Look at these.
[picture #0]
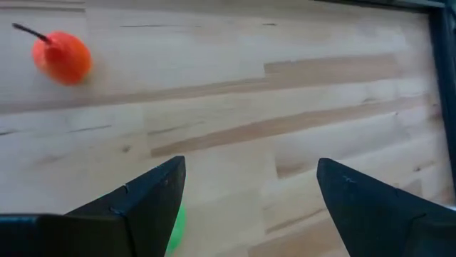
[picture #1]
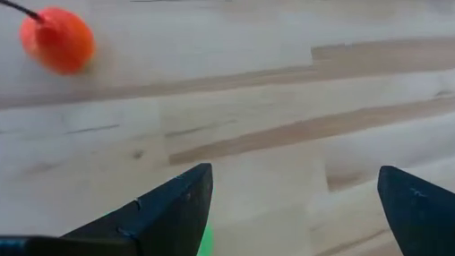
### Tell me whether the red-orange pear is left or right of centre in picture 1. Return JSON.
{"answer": "left"}

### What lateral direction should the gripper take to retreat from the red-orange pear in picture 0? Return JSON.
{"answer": "right"}

